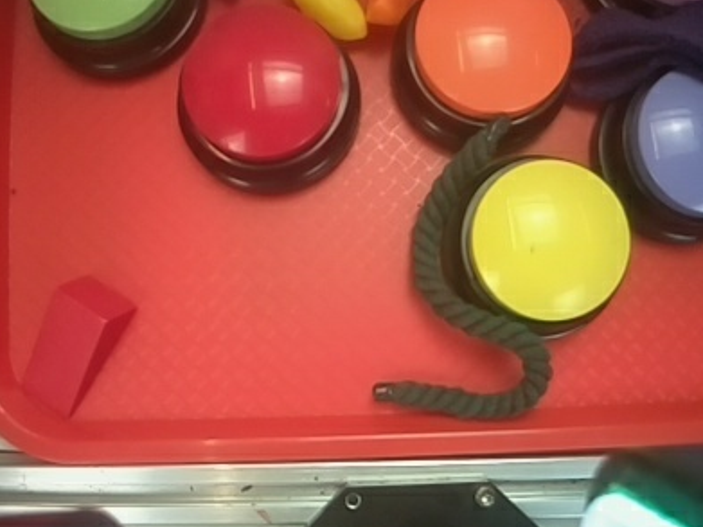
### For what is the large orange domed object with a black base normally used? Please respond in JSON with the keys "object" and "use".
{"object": "push button", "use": "being pressed to trigger a sound, signal or action"}

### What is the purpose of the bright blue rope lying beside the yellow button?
The rope is dark green, not blue.

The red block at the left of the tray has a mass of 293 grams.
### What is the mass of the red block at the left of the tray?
293 grams

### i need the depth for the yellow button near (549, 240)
25.7 cm

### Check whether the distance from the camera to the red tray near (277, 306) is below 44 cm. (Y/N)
Y

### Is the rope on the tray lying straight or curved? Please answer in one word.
Curved

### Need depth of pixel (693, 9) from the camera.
26.6 cm

